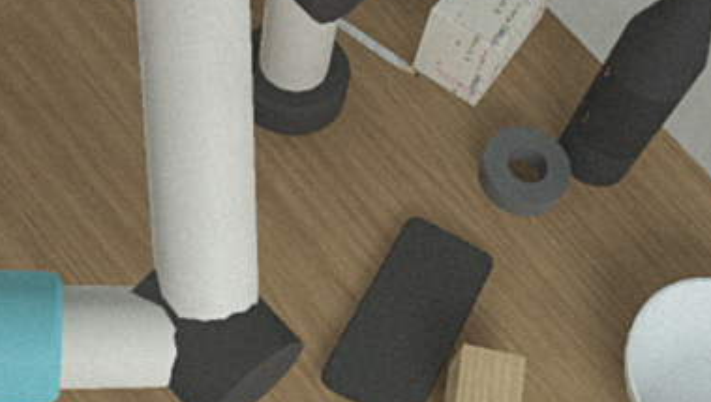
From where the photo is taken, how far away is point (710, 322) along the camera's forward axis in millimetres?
712

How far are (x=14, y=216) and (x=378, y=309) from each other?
0.24m

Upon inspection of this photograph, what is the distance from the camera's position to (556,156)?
2.479ft

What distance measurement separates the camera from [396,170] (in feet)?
2.46

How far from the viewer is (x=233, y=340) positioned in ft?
1.57

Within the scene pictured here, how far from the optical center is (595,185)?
0.77m

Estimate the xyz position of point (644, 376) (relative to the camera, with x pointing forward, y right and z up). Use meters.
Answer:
(0.688, 0.202, -0.123)

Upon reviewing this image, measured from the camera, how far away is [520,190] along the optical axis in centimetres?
73.6

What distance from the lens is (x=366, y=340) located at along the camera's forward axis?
67.1 centimetres

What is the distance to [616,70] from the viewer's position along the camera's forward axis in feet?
2.22

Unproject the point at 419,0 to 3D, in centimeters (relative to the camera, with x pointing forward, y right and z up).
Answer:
(83.4, 5.3, 16.2)

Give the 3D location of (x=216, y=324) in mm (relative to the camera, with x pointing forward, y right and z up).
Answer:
(482, -65, -58)

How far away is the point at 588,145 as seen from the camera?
2.421 feet
